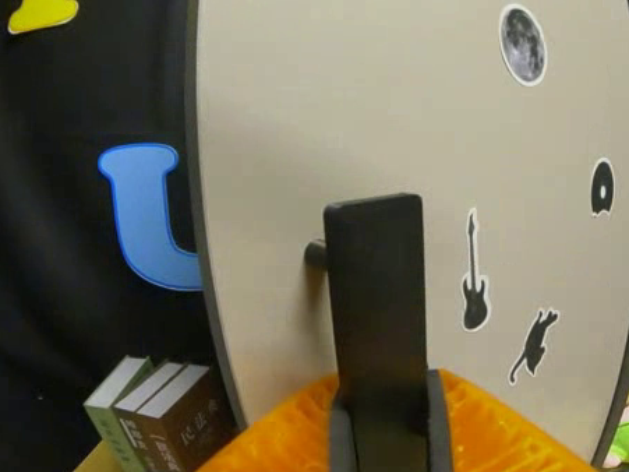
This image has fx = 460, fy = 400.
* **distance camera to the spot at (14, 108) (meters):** 0.728
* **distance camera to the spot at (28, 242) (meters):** 0.772
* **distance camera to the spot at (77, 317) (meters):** 0.807
